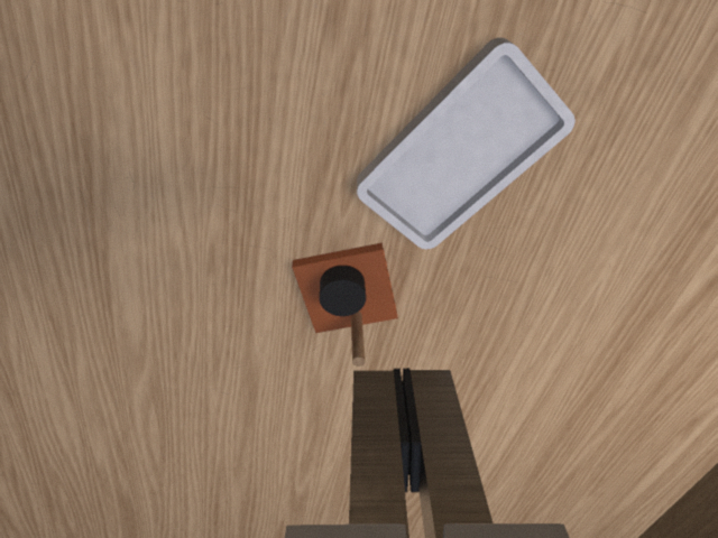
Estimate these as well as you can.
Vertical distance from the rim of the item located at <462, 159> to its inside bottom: 0.3 in
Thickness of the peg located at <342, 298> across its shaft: 1.2 in
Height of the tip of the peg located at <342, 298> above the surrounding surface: 0.7 in
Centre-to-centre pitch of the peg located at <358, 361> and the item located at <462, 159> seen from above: 5.3 in
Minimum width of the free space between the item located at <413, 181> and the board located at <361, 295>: 0.7 in
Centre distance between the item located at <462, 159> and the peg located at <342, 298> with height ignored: 4.5 in
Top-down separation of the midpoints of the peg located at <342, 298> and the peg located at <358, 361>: 1.2 in
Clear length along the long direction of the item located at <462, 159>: 4.1 in
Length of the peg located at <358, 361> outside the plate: 1.8 in
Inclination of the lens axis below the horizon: 54 deg
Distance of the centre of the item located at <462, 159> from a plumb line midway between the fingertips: 2.1 in
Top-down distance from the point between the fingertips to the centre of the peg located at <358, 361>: 4.7 in
